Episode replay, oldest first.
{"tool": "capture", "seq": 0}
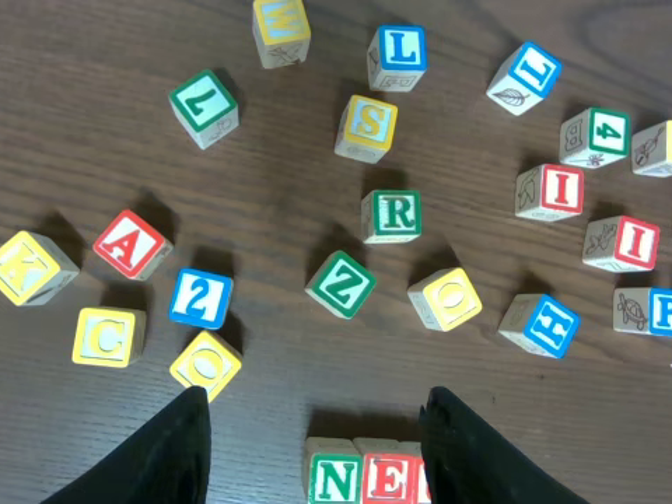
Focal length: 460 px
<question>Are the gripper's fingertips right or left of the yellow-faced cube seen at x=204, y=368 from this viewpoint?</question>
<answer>Right.</answer>
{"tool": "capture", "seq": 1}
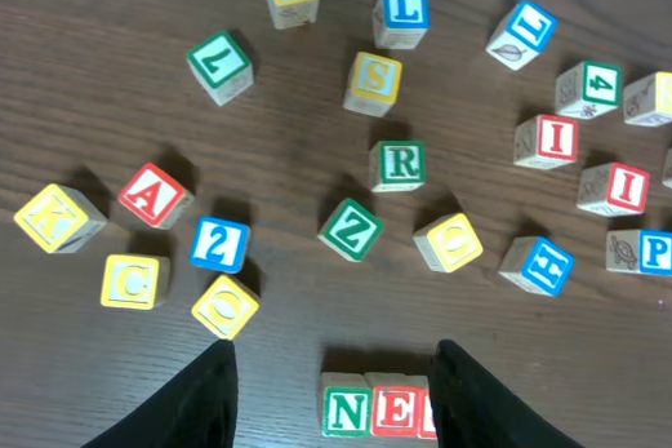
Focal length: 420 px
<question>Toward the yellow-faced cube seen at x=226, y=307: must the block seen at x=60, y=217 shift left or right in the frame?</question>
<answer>Right.</answer>
